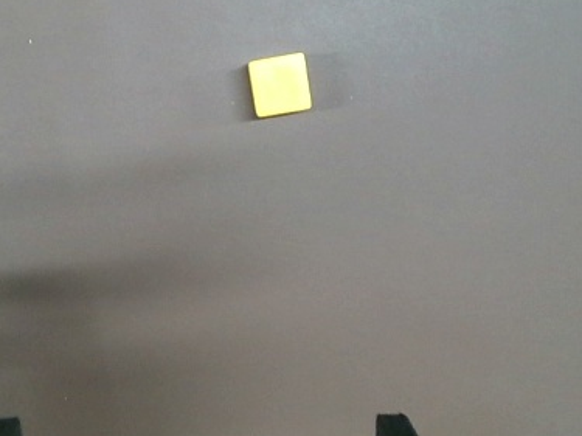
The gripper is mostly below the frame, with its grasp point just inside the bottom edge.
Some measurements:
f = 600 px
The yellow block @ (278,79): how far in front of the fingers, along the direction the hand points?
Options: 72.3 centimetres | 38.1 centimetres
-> 38.1 centimetres
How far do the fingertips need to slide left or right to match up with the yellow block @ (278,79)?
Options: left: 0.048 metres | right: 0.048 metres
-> right: 0.048 metres
